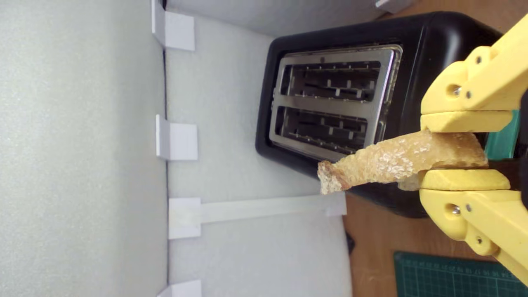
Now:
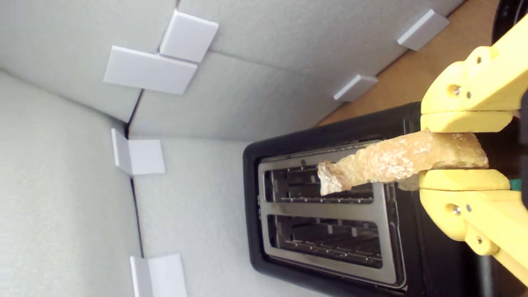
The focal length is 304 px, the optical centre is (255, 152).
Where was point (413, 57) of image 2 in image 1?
out of view
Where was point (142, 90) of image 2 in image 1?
out of view
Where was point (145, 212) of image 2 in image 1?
[172, 82]
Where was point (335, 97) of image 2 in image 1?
[376, 4]
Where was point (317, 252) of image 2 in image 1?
[312, 142]
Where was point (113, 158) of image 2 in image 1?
[150, 25]
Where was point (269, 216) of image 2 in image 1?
[279, 107]
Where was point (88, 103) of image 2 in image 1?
out of view
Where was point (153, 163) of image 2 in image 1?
[185, 39]
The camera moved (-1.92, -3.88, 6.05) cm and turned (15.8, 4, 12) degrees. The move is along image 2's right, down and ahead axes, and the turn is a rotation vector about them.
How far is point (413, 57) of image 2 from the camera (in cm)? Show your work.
Same point in image 1: out of view, so can't triangulate
Estimated depth ≈ 61.2 cm
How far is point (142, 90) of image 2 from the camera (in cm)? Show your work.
Same point in image 1: out of view, so can't triangulate
Estimated depth ≈ 54.6 cm
